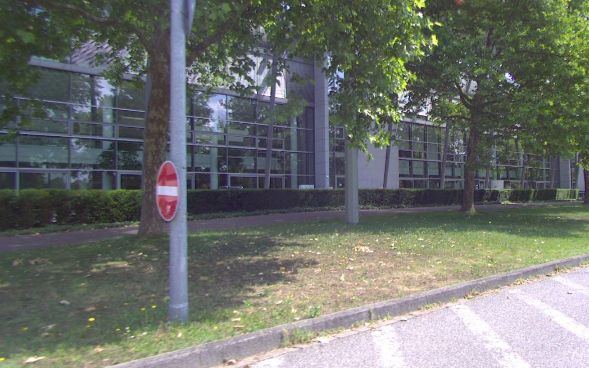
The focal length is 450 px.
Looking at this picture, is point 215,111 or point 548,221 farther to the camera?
point 215,111

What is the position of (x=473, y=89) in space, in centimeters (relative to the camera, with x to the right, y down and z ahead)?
(668, -339, 1600)

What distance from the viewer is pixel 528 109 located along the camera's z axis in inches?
534

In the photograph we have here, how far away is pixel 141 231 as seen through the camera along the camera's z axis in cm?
1127

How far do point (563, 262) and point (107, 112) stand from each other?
3076cm

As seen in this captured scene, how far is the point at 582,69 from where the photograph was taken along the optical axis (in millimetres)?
13202

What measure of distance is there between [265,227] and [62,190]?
8.42 metres

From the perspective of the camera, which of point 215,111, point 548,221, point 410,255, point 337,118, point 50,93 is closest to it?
point 337,118

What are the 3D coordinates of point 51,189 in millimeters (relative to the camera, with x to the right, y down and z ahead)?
(-8915, 205, 17665)

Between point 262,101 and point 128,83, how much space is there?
62.9 feet

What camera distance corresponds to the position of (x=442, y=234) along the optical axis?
11.6 meters

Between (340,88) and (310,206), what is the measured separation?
1525 centimetres

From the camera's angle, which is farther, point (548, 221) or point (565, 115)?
point (548, 221)

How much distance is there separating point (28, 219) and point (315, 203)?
12.3 meters

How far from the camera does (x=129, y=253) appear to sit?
9.60 metres

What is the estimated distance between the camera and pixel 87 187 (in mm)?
43023

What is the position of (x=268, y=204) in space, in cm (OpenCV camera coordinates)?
(-122, 97, 2190)

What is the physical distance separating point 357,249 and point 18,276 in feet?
19.7

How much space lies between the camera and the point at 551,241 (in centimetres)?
1056

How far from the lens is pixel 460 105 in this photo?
21.2 metres

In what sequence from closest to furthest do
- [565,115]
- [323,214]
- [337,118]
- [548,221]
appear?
[337,118]
[565,115]
[548,221]
[323,214]

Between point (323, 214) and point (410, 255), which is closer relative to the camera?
point (410, 255)

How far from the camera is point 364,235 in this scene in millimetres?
11468
